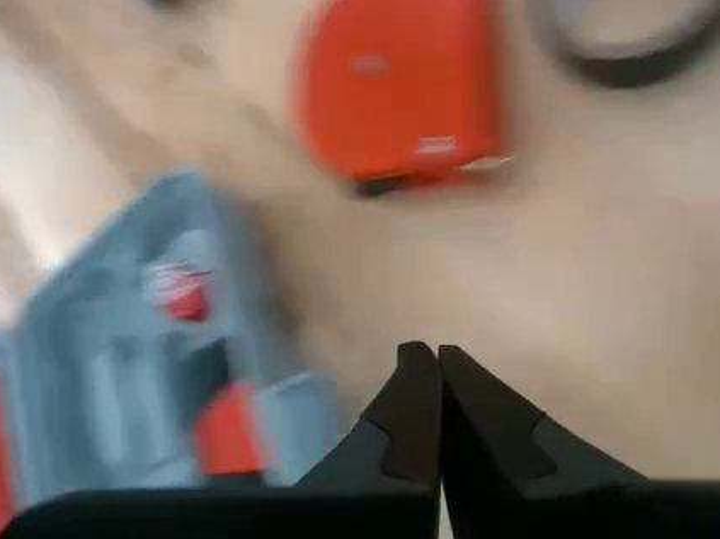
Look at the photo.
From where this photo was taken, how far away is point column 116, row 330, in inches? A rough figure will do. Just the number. 8
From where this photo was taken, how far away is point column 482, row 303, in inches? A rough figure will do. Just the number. 6
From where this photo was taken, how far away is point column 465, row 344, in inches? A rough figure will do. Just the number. 6
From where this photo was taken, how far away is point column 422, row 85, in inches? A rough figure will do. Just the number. 5
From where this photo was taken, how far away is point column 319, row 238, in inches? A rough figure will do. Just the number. 7
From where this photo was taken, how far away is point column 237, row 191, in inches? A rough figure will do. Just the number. 8
